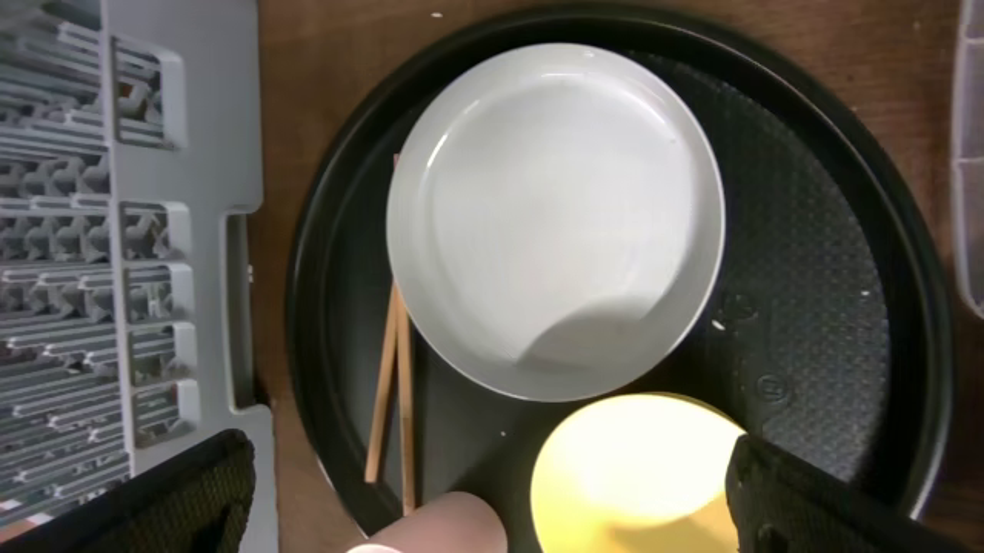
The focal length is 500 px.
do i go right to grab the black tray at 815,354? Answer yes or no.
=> yes
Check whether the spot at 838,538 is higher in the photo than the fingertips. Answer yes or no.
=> no
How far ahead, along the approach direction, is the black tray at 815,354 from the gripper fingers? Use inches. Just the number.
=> 4.8
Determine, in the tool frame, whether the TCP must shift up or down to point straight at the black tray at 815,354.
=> down
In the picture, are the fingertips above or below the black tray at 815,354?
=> below
